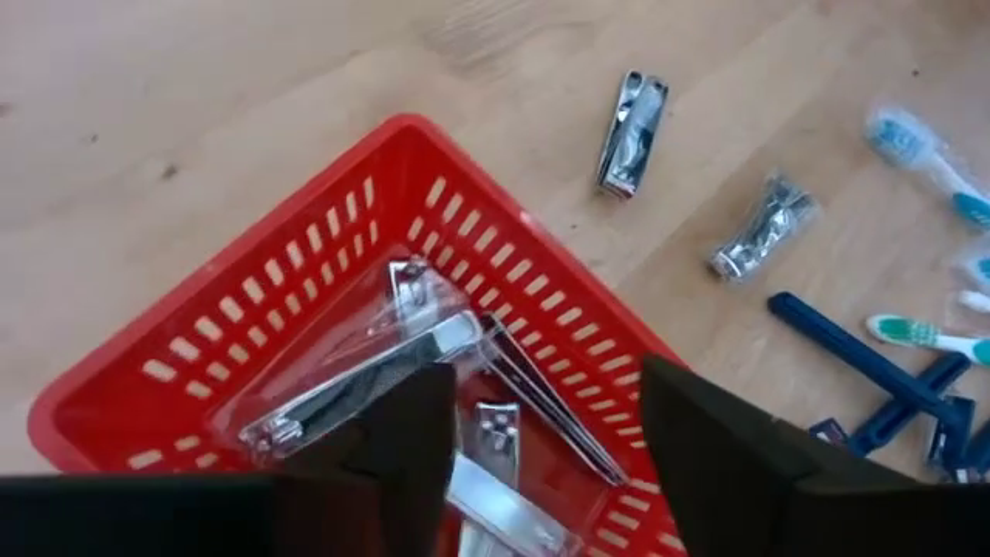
**Question:** Is the shiny metal nail clipper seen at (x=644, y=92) in the direction the gripper goes when it moves right in the camera image?
**Answer:** Yes.

**Question:** If the image were rotated 180 degrees, which side would the shiny metal nail clipper be on, left or right?
**Answer:** Left.

